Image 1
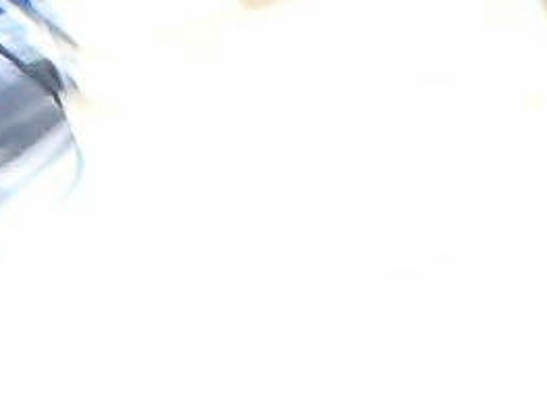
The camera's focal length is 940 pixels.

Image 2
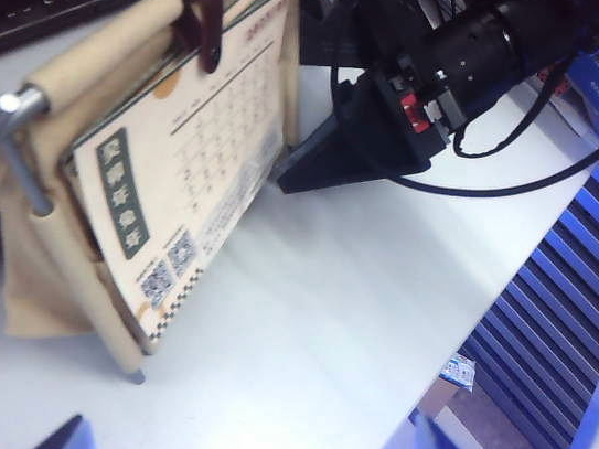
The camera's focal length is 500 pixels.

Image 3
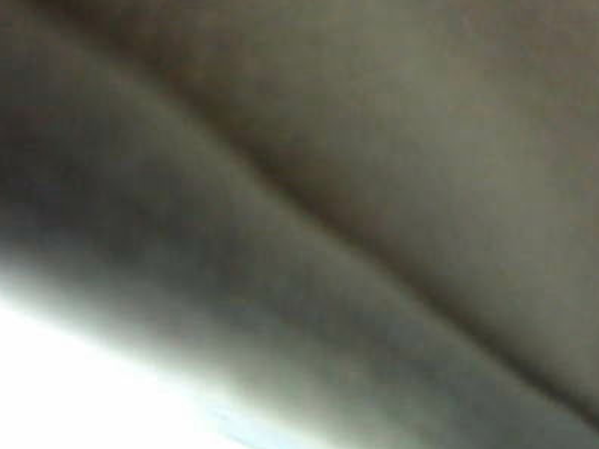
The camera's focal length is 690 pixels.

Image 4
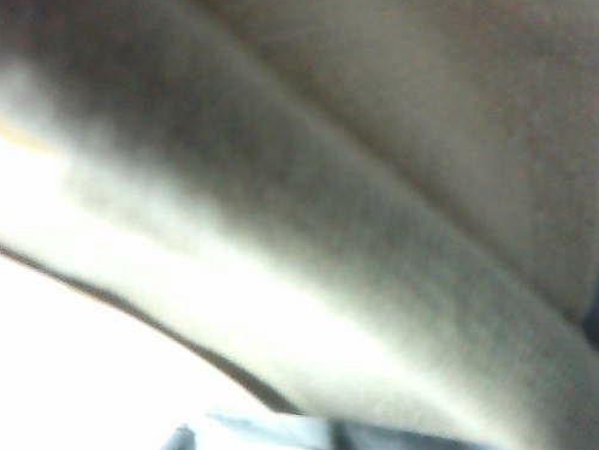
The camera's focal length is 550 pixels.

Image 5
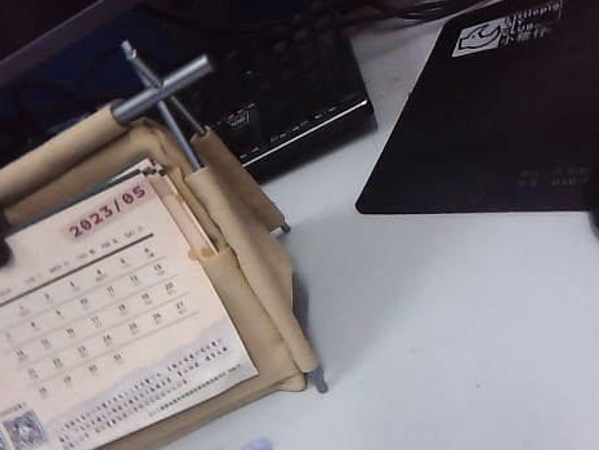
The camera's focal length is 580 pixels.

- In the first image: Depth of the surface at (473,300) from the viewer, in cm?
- 37.2 cm
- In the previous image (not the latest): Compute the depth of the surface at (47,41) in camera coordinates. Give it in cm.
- 9.1 cm
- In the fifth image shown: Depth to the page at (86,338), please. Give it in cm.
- 27.4 cm
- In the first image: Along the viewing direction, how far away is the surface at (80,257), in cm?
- 53.4 cm
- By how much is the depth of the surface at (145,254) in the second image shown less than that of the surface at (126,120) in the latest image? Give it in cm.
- 3.4 cm
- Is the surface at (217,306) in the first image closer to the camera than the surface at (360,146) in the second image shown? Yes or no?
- no
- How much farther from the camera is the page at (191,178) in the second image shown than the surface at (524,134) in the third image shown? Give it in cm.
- 13.3 cm
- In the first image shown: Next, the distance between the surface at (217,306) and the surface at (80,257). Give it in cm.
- 11.9 cm
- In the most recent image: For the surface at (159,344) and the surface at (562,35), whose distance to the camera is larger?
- the surface at (562,35)
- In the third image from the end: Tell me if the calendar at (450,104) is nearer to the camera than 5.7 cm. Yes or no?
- no
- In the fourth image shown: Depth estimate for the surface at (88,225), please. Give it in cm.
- 10.5 cm
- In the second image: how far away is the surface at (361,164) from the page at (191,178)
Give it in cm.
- 10.2 cm
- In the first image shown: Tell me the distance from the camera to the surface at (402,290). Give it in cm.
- 39.6 cm
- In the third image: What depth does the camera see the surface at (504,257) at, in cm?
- 9.3 cm
